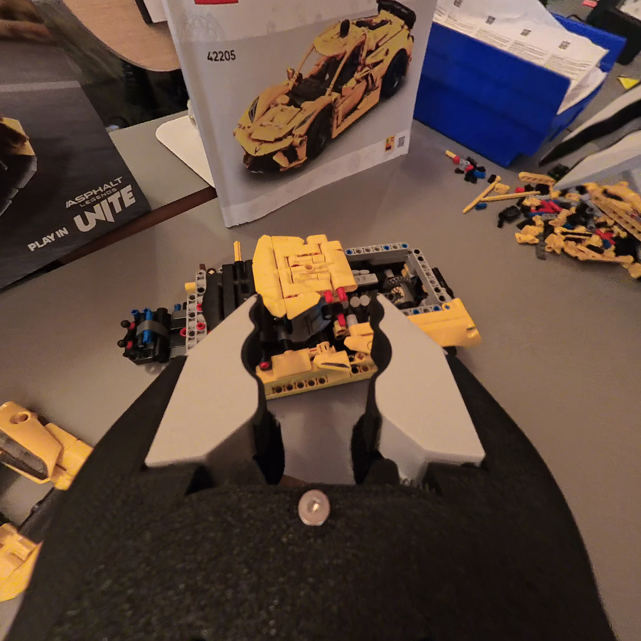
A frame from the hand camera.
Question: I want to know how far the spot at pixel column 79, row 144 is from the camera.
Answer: 20.4 centimetres

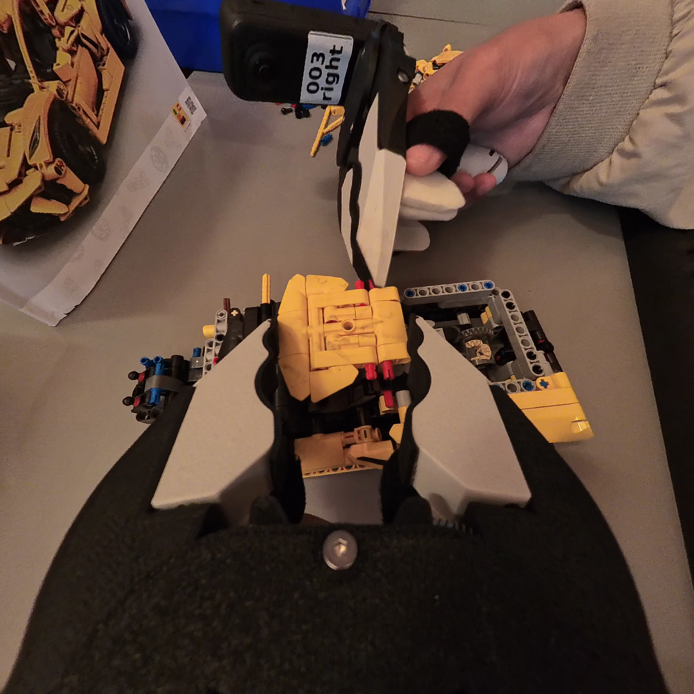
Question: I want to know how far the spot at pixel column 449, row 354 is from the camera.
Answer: 10.6 centimetres

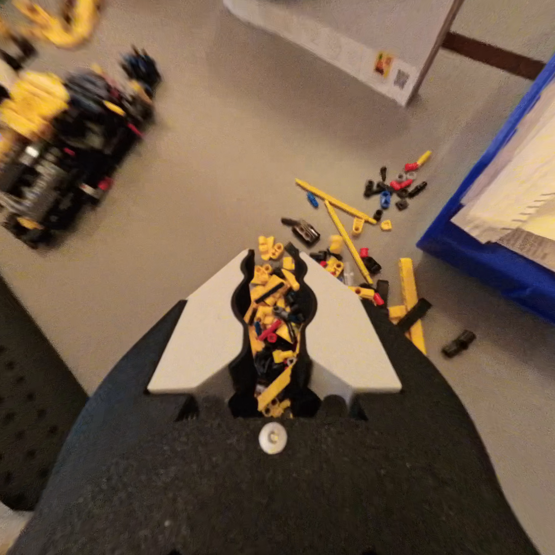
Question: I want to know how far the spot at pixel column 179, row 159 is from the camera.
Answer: 26.6 centimetres

